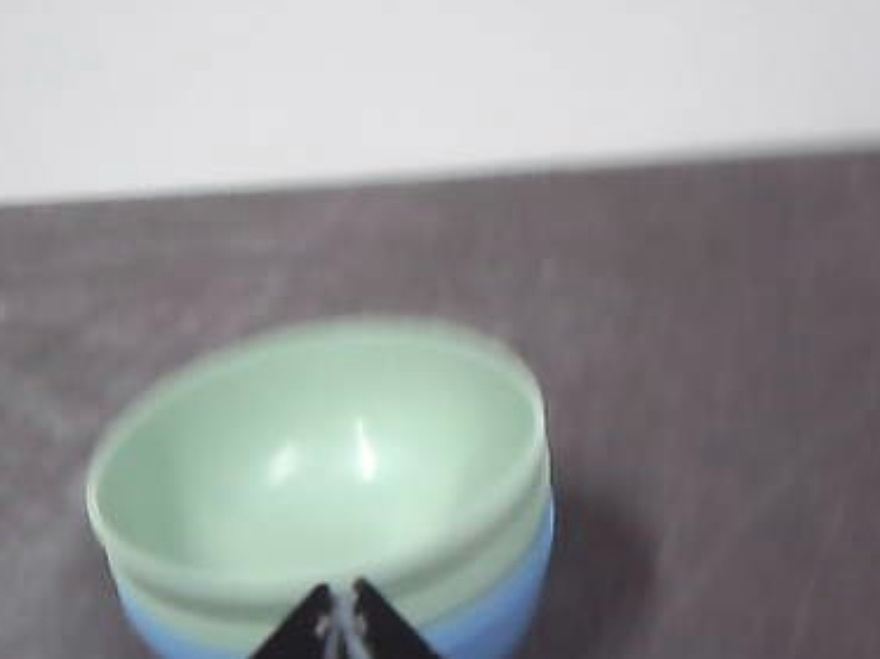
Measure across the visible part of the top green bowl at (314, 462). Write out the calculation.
True span ≈ 13.2 cm
Edge pixels: (90, 469), (547, 469)
Span in pixels = 547 - 90 = 457 px
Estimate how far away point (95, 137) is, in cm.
84.2
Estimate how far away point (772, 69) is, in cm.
68.9
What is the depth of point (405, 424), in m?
0.380
